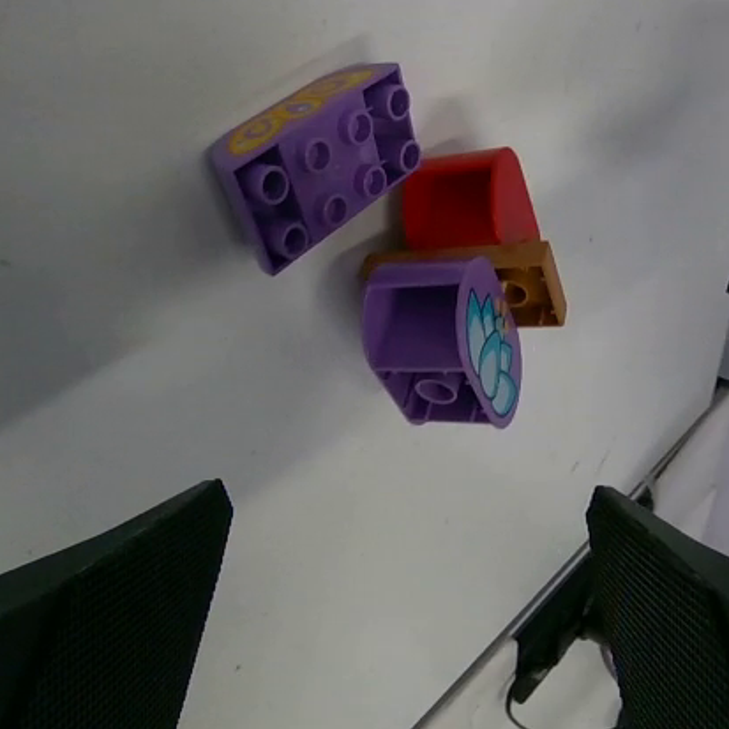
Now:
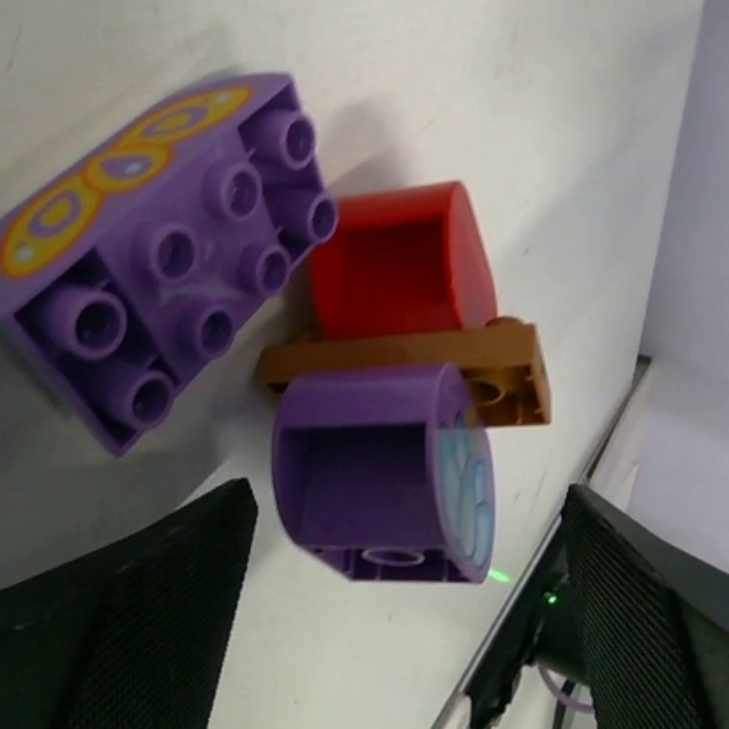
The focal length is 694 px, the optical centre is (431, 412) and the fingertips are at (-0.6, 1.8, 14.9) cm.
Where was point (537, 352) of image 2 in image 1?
[550, 259]
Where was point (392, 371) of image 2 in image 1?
[444, 259]
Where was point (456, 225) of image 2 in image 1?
[501, 174]
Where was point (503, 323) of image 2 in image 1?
[529, 242]
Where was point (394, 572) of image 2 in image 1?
[439, 411]
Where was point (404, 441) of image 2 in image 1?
[445, 302]
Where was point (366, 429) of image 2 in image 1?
[421, 293]
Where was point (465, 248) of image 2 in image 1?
[507, 190]
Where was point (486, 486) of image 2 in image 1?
[511, 364]
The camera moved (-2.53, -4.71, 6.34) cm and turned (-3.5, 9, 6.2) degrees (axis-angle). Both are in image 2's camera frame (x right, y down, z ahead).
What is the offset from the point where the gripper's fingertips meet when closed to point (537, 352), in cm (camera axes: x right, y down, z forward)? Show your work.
Match in image 1: (550, 259)
Lens distortion: small
Without the rotation = (550, 259) rotated by (3.5, -9, -6.2) degrees = (422, 210)
Disparity in y = 210 - 352 = -142 px
Pixels from centre = 210 - 412 = -202 px
Depth = (focal length * move down - pixels from centre * move ahead) / disparity = (694 * (-4.71) - (-202) * 6.34) / (-142) = (-3268.74 - (-1280.68)) / (-142) = -1988.06 / (-142) = 14.0 cm
Right of the camera = (x - centre x) * depth / focal length = (537 - 431) * 14.0 / 694 = 2.1 cm
Down from the camera = (y - centre y) * depth / focal length = (352 - 412) * 14.0 / 694 = -1.2 cm
Offset = (right, down, depth) - fingertips = (2.1, -1.2, 14.0) - (-0.6, 1.8, 14.9) = (2.7, -3.0, -0.9) cm
Between the fingers? no
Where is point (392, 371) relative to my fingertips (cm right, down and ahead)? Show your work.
Match in image 1: (444, 259)
Lens distortion: small
Without the rotation = (444, 259) rotated by (3.5, -9, -6.2) degrees = (314, 217)
Disparity in y = 217 - 371 = -154 px
Pixels from centre = 217 - 412 = -195 px
Depth = (focal length * move down - pixels from centre * move ahead) / disparity = (694 * (-4.71) - (-195) * 6.34) / (-154) = (-3268.74 - (-1236.3)) / (-154) = -2032.44 / (-154) = 13.2 cm
Right of the camera = (x - centre x) * depth / focal length = (392 - 431) * 13.2 / 694 = -0.7 cm
Down from the camera = (y - centre y) * depth / focal length = (371 - 412) * 13.2 / 694 = -0.8 cm
Offset = (right, down, depth) - fingertips = (-0.7, -0.8, 13.2) - (-0.6, 1.8, 14.9) = (-0.1, -2.6, -1.7) cm
Between the fingers? no
